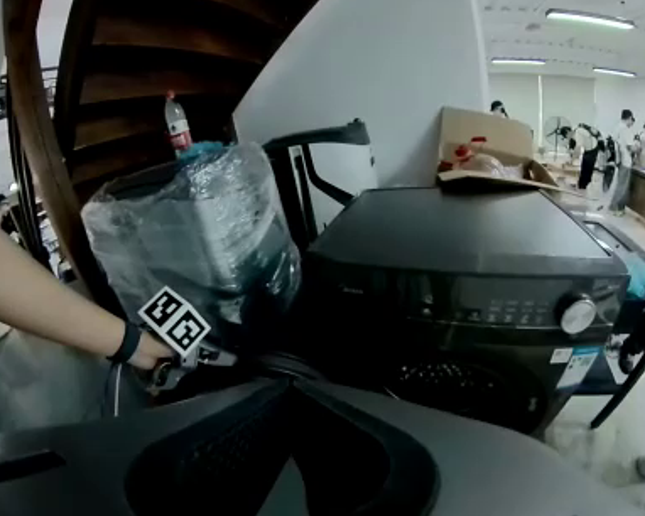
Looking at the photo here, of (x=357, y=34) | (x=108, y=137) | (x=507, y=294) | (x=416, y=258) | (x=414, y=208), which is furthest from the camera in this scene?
(x=357, y=34)

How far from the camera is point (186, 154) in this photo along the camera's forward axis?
2.254 ft

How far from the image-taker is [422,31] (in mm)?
1141

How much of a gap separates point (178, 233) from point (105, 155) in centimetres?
113.3

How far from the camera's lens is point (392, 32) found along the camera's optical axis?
3.885ft

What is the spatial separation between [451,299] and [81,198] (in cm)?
178.9

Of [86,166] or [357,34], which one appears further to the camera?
[357,34]

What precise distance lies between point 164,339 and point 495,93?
21.318ft

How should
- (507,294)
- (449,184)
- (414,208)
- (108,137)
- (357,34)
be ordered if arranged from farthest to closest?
(357,34)
(108,137)
(449,184)
(414,208)
(507,294)

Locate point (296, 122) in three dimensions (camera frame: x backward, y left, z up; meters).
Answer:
(-1.625, 0.170, 0.939)

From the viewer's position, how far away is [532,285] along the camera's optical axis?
325 mm

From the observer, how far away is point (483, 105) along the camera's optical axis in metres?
1.281

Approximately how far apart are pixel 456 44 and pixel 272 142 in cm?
123.2

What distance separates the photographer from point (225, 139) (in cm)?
183.9

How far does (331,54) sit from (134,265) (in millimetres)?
1585

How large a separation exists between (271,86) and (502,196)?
1.581 metres

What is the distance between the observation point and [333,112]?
153.0 cm

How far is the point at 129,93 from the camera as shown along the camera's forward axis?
85.3 cm

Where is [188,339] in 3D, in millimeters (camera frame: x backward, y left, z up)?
(-364, 211, -132)

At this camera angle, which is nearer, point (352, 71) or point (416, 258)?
point (416, 258)

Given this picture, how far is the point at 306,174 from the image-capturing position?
1.251 meters

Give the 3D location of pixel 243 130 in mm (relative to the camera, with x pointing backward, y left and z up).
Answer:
(-1753, 585, 971)

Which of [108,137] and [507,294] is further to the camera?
[108,137]
